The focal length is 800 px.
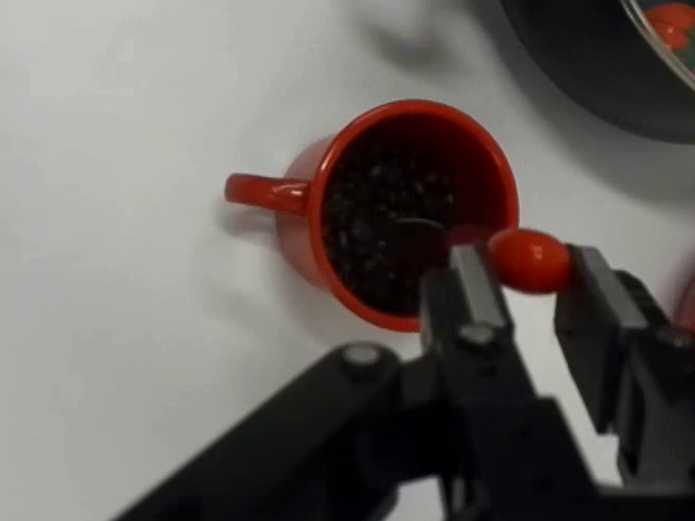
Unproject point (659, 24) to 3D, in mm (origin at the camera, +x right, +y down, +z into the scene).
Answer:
(162, -122, 400)

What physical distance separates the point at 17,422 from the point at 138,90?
0.506 feet

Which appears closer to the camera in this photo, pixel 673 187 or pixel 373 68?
pixel 373 68

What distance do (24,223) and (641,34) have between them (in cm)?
27.2

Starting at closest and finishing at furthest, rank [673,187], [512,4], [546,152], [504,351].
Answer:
[504,351] → [512,4] → [546,152] → [673,187]

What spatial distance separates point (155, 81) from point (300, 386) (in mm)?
276

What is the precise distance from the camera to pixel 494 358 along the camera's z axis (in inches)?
4.86

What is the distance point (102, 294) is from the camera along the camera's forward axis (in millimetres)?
361

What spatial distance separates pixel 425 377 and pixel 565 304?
0.051 metres

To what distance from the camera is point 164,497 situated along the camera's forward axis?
0.313ft

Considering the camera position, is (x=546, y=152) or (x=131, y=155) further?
(x=546, y=152)

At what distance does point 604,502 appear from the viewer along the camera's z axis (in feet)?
0.292

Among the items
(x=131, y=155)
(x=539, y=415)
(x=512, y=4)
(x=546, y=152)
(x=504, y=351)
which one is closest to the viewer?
(x=539, y=415)

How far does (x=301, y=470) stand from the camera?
100 millimetres

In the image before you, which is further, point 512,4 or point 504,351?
point 512,4

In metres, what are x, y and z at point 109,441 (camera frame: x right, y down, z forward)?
(-0.107, 0.081, 0.368)

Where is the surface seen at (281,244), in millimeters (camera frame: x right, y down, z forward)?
(-31, -8, 376)

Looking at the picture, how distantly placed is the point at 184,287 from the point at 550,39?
8.24 inches

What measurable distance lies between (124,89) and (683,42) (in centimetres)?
27.6

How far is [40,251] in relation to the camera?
35.2 cm

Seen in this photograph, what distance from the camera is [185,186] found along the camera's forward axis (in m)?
0.369

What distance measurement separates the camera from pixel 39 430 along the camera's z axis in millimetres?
358

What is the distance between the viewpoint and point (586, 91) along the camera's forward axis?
38.8cm
